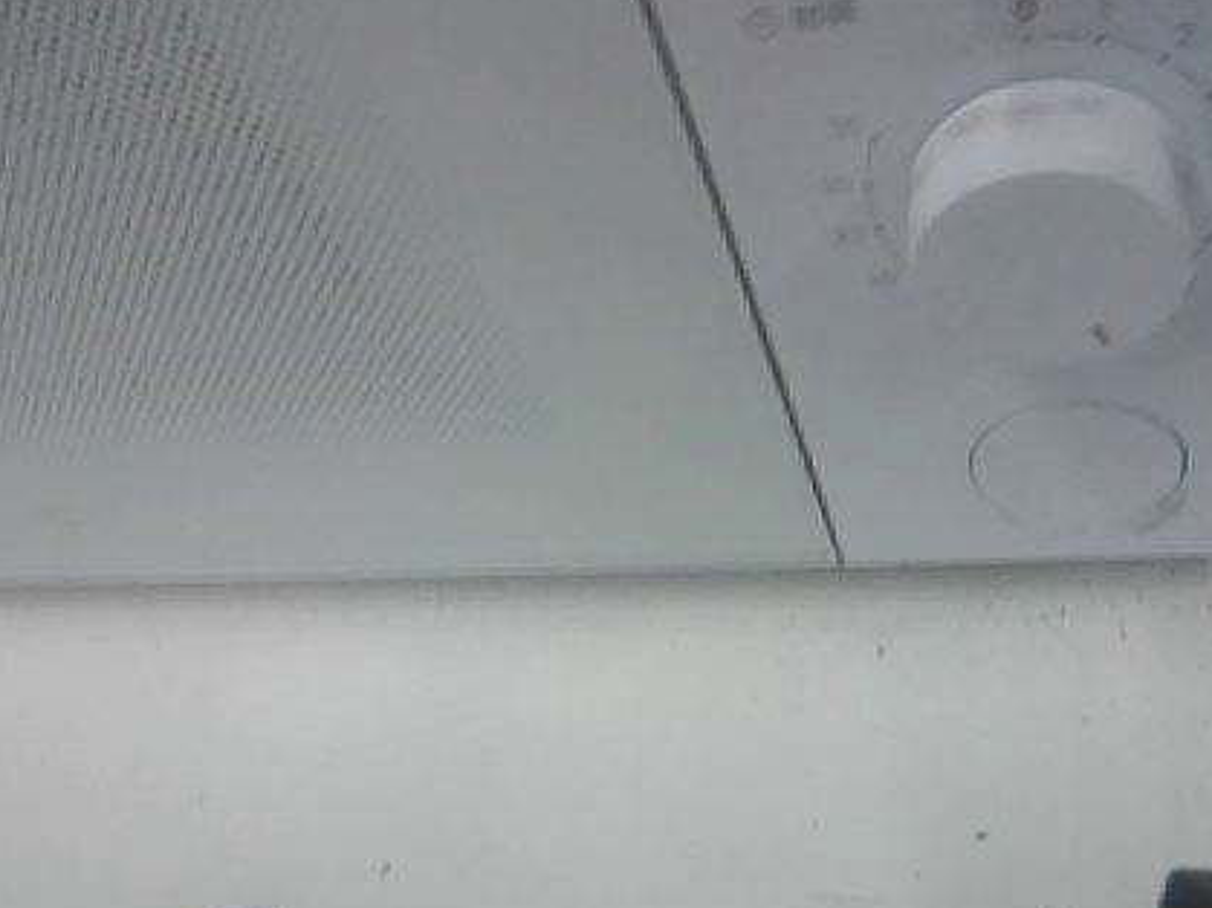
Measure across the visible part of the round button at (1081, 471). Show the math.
True size ~ 3.4 cm
Endpoints: (970, 471), (1181, 471)
Size in pixels = 1181 - 970 = 211 px
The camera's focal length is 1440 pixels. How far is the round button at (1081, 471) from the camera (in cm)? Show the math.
Distance = focal length * true size / size in pixels = 1440 * 3.4 / 211 = 23.2 cm
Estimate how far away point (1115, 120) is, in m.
0.178
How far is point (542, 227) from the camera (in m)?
0.214
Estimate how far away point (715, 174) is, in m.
0.200
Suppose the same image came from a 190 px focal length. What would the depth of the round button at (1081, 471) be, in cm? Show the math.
Distance = focal length * true size / size in pixels = 190 * 3.4 / 211 = 3.1 cm
